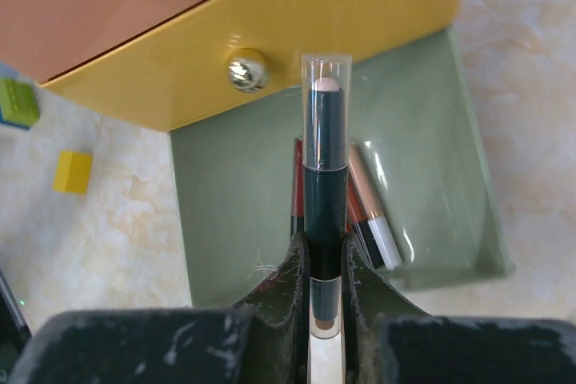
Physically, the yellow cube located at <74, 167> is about 48mm in length.
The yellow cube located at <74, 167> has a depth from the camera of 409mm.
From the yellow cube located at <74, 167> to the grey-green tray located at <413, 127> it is 403mm.
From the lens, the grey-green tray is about 258mm away.
